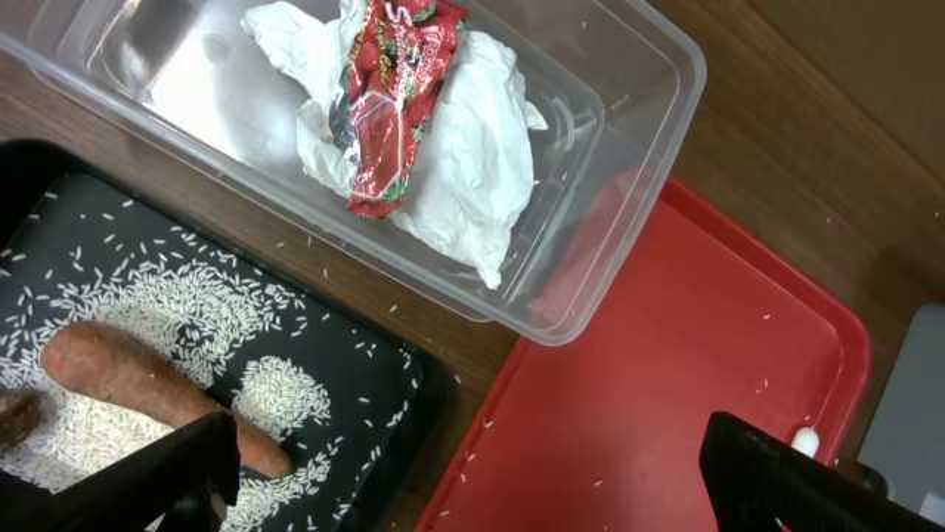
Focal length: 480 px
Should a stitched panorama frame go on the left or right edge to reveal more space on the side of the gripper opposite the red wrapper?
right
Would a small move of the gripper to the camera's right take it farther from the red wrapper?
yes
